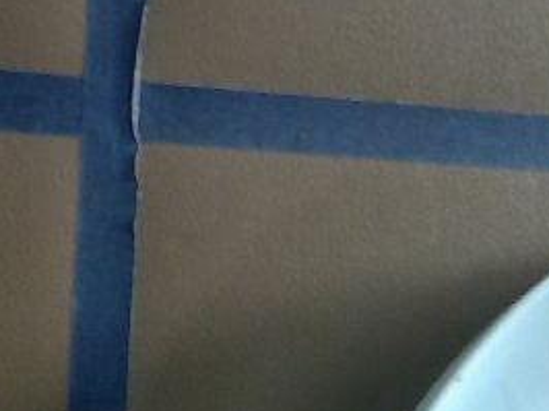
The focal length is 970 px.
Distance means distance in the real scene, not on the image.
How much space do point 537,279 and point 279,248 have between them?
0.167 ft

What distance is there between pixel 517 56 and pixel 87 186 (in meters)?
0.082

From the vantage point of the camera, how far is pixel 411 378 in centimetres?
18.1

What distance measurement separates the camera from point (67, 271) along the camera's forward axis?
166mm

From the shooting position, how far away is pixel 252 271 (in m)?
0.173

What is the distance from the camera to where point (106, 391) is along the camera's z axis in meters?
0.168

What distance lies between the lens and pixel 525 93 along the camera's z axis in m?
0.184

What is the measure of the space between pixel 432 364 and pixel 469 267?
0.064 ft

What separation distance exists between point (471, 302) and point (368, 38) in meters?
0.053

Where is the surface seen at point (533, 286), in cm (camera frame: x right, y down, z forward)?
(4.4, 1.4, 16.7)

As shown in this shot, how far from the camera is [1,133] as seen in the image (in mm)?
163

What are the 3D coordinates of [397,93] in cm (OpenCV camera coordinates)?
(2.2, -2.0, 17.8)

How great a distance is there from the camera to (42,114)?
16.4cm

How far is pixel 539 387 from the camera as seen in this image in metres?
0.172

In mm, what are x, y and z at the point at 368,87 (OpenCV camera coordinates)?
(17, -21, 177)

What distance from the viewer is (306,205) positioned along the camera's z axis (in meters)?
0.175

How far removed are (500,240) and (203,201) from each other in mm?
57
